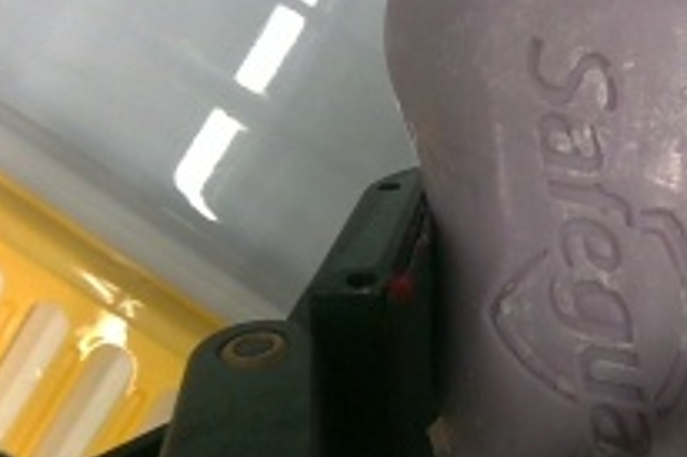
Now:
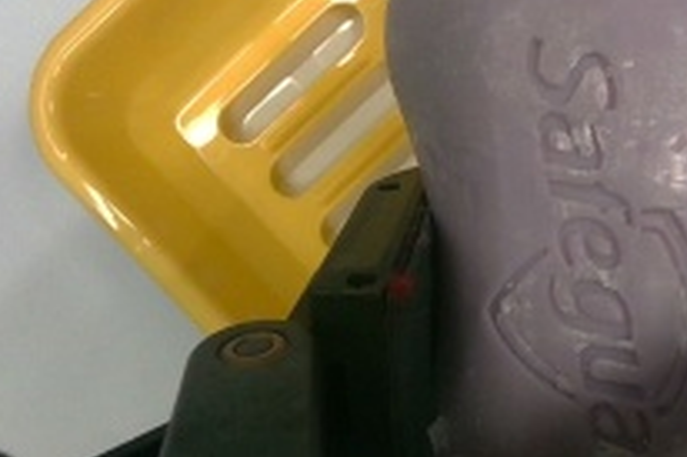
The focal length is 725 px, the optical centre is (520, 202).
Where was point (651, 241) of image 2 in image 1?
moved
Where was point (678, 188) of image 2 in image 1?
moved
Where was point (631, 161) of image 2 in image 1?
moved
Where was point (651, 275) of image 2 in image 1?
moved
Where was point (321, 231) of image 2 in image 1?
out of view
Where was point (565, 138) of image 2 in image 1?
moved
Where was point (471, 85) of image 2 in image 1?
moved
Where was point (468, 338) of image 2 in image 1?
on the gripper
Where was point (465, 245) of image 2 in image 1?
on the gripper
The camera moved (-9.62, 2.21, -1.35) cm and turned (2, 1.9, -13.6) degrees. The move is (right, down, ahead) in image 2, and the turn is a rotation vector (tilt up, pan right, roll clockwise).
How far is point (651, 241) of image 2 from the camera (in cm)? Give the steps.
Same point in image 1: it moved, so can't triangulate
Depth ~ 6.7 cm
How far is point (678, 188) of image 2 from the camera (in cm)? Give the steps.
Same point in image 1: it moved, so can't triangulate
Depth ~ 6.7 cm
